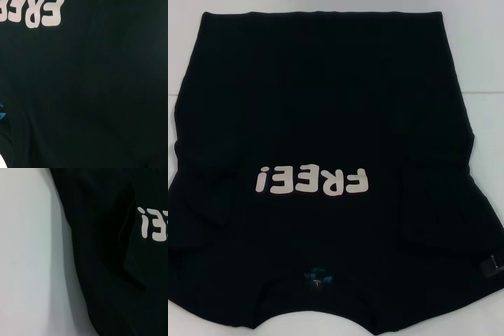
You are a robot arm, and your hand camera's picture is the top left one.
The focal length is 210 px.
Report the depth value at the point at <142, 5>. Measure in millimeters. Somewhere near 226 millimetres.
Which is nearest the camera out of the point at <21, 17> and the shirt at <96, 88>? Going with the shirt at <96, 88>.
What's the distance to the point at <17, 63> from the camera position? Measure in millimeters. I'd estimate 317 millimetres.
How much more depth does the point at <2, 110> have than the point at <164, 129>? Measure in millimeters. 118 millimetres more distance.
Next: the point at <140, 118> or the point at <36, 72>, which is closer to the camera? I'd say the point at <140, 118>.
